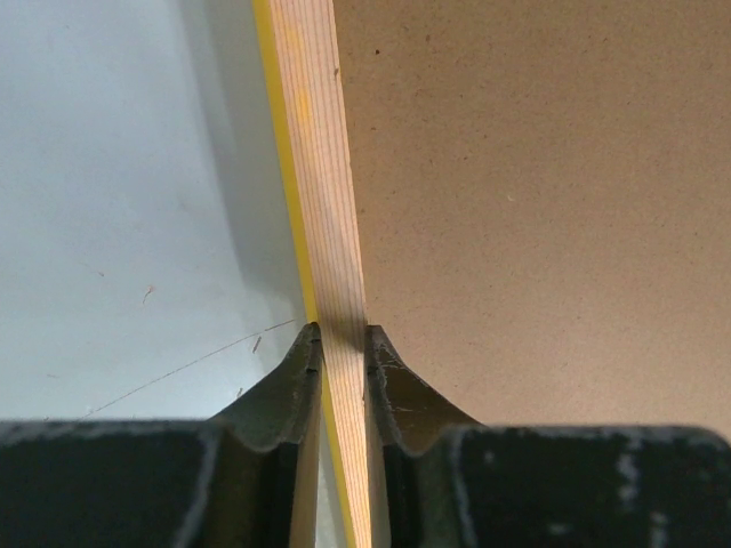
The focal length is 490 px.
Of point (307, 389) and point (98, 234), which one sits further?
point (98, 234)

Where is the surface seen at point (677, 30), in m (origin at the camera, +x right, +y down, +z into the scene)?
(0.098, -0.077, 0.156)

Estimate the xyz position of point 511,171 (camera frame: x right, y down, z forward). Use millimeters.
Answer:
(45, -32, 154)

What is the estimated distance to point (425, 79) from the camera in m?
0.133

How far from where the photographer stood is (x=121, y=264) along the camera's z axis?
135mm

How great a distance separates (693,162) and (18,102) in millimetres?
212

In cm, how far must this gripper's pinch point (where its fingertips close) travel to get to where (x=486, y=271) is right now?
5.3

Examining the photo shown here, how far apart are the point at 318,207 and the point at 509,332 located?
0.093m

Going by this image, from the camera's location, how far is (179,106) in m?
0.124

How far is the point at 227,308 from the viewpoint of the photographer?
15.2cm

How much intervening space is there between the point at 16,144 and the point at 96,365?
0.216ft

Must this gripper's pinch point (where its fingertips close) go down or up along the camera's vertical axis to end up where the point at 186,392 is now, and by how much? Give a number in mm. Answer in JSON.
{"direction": "down", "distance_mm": 19}

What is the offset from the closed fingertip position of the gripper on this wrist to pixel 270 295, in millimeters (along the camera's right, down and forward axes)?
(-24, -13, 6)

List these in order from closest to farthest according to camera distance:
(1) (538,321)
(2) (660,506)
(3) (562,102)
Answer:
1. (2) (660,506)
2. (3) (562,102)
3. (1) (538,321)

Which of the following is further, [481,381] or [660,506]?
[481,381]

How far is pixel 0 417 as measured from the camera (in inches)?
5.56

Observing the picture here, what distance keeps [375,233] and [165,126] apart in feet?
0.213

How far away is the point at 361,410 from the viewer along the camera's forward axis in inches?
3.31

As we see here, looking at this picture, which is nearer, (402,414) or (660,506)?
(660,506)

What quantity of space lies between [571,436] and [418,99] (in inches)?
4.60

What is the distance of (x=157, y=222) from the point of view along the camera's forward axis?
0.439ft

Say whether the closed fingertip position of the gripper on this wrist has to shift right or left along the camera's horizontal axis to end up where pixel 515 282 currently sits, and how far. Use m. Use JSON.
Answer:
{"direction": "right", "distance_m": 0.058}

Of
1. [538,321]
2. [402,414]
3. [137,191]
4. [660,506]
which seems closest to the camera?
[660,506]

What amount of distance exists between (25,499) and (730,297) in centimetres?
26.2

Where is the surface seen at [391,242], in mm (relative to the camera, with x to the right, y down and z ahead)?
(8, -10, 151)

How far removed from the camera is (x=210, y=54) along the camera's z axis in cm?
12.2

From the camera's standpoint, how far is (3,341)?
0.434ft
